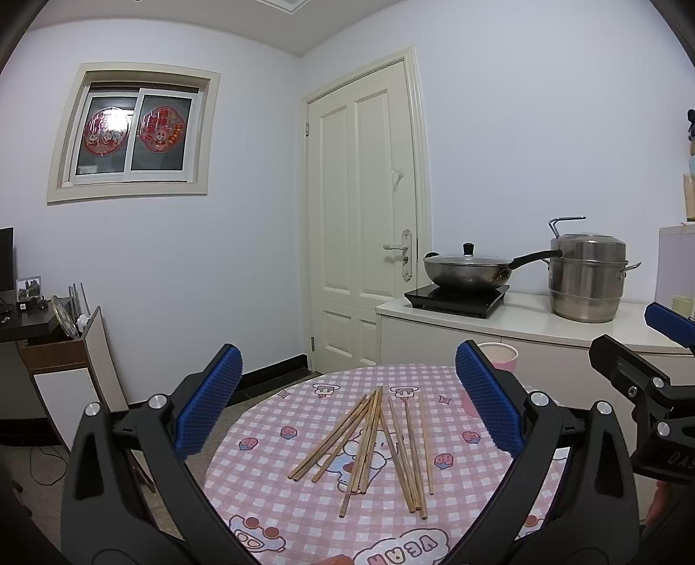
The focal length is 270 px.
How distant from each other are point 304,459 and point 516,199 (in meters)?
1.10

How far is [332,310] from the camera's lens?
171.9 cm

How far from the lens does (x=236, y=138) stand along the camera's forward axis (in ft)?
4.84

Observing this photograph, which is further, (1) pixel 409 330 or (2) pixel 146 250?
(2) pixel 146 250

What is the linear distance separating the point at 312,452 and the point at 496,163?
3.784 feet

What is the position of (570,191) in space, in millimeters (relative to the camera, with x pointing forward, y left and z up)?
(740, -851, 295)

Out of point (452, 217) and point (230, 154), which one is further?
point (230, 154)

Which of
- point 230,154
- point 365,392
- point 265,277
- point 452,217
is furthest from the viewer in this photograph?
point 265,277

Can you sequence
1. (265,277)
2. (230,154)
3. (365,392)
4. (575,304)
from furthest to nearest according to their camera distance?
(265,277)
(230,154)
(575,304)
(365,392)

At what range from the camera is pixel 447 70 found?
997 millimetres

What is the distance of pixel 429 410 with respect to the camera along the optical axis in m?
0.39

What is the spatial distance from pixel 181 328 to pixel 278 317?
0.68 m

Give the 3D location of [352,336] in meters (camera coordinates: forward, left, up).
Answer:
(1.623, -0.021, -0.418)

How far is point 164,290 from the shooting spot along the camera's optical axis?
4.038ft

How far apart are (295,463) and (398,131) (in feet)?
4.61

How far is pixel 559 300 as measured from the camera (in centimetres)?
59.4

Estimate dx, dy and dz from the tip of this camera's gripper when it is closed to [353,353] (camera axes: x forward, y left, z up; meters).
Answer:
(1.500, -0.027, -0.500)

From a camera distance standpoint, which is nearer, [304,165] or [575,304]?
[575,304]

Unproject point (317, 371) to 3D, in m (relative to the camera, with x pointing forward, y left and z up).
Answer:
(1.898, 0.235, -0.770)

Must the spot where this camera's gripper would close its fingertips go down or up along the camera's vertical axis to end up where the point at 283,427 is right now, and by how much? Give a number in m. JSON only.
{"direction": "down", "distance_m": 0.213}

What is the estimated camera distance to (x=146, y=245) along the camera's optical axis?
114.8 cm

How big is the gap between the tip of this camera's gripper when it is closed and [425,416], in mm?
347

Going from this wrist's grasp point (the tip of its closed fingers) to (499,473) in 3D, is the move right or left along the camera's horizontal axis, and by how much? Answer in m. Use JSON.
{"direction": "right", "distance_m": 0.188}

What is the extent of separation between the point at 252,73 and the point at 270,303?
165.8cm

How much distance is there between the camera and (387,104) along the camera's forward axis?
50.12 inches

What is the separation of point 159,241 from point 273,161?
0.93 m

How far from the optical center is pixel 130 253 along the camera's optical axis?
1.08 meters
